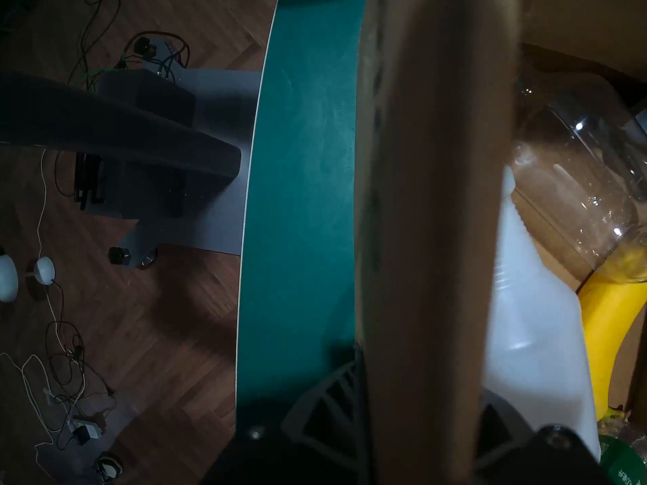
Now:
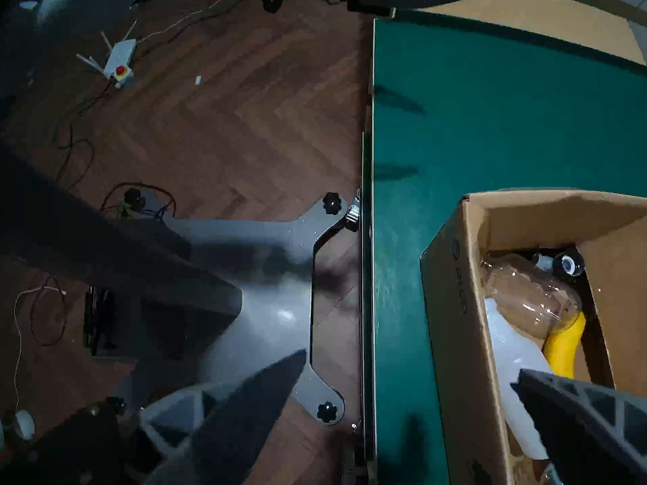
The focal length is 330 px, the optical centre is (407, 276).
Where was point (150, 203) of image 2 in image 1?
[160, 52]
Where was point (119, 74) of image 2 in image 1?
out of view
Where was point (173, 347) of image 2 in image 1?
[169, 203]
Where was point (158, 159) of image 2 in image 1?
[178, 5]
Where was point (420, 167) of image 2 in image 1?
out of view
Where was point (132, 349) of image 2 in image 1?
[117, 205]
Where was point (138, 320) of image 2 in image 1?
[124, 175]
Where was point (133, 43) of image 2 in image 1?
out of view
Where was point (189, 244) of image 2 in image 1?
[193, 96]
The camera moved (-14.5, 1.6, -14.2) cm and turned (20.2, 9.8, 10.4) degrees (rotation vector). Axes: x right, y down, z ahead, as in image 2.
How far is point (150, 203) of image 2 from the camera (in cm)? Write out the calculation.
Same point in image 1: (160, 52)
Lens distortion: too large to triangulate
Estimated depth ≈ 100.9 cm
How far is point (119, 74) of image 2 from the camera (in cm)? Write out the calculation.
Same point in image 1: out of view, so can't triangulate
Estimated depth ≈ 113.1 cm
